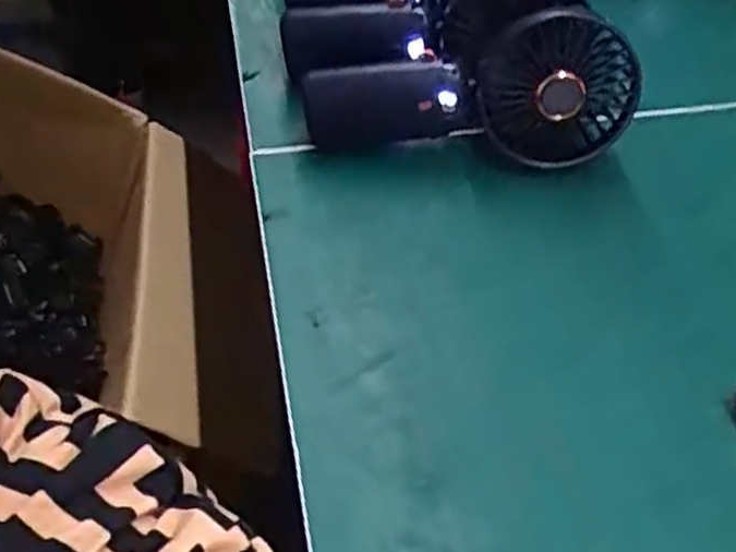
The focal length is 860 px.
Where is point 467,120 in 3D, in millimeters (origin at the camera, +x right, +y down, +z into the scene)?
(60, -94, 524)

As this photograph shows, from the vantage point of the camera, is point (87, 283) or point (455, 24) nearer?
point (455, 24)

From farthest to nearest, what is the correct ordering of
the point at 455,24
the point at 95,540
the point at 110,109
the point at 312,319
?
1. the point at 110,109
2. the point at 455,24
3. the point at 312,319
4. the point at 95,540

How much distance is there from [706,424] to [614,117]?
190mm

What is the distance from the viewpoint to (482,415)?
0.41 meters

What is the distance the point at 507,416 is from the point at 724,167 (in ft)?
0.73

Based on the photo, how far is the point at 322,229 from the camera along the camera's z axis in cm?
49.8

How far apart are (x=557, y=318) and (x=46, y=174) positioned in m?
0.96

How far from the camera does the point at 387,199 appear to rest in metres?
0.52

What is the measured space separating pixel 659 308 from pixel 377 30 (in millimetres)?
252

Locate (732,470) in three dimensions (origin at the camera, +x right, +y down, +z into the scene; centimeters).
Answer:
(16.6, 8.9, 39.3)

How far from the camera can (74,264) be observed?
3.772ft

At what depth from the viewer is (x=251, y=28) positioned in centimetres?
64.8

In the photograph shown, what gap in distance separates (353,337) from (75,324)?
764 millimetres

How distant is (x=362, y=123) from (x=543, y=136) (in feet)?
0.37

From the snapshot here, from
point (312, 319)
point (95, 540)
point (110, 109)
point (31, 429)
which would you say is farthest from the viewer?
point (110, 109)

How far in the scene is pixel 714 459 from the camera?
0.40 m

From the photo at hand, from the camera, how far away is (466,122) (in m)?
0.53

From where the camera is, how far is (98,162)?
1.19 metres

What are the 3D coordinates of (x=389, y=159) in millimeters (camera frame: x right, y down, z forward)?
(14, -72, 538)

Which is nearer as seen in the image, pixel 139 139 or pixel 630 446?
pixel 630 446

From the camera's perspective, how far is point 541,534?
36.8cm

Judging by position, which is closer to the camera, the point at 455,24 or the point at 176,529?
the point at 176,529
